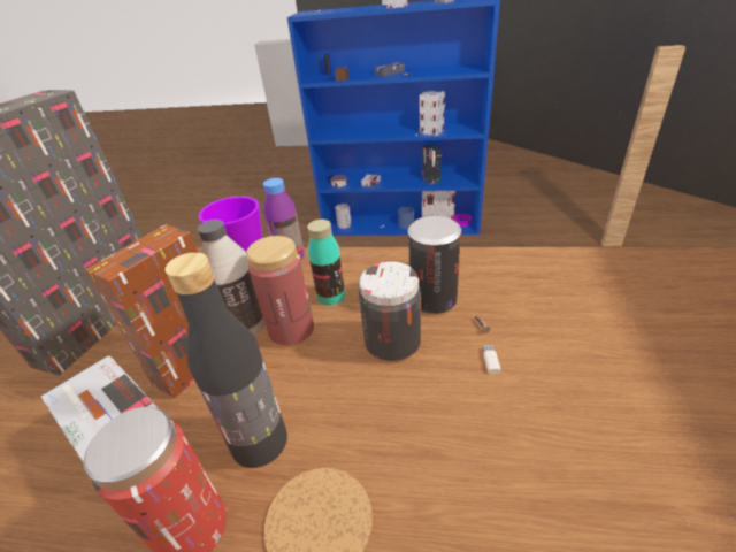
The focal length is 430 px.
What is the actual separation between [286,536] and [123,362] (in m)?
0.34

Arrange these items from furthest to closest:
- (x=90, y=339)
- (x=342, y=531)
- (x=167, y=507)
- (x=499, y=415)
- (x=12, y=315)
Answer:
(x=90, y=339)
(x=12, y=315)
(x=499, y=415)
(x=342, y=531)
(x=167, y=507)

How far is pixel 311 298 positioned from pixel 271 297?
0.14 meters

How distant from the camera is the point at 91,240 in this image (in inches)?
22.57

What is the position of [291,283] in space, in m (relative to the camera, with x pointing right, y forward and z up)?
(-0.091, 0.507, -0.009)

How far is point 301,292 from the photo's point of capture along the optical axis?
0.53m

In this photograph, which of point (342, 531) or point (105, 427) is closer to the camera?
point (105, 427)

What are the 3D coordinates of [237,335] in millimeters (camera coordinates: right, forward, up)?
(-108, 354, -49)

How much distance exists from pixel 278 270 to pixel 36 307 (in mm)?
302

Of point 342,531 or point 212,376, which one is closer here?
point 212,376

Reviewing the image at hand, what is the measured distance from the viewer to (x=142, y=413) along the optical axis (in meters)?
0.32

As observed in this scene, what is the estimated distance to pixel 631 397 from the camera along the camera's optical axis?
46.1cm

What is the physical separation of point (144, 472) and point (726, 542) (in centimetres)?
45.1

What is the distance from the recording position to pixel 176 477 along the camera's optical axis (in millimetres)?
309

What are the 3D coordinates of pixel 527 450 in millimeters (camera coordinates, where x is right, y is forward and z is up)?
(157, 423, -172)

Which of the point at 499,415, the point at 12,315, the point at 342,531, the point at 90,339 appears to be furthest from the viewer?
the point at 90,339

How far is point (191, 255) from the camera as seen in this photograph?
0.33 m

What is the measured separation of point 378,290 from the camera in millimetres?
474

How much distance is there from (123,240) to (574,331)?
2.076 ft

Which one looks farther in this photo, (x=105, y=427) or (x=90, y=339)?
(x=90, y=339)

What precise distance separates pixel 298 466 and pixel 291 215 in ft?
1.25

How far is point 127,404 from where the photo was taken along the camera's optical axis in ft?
1.36

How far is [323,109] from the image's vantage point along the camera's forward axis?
218.1 cm
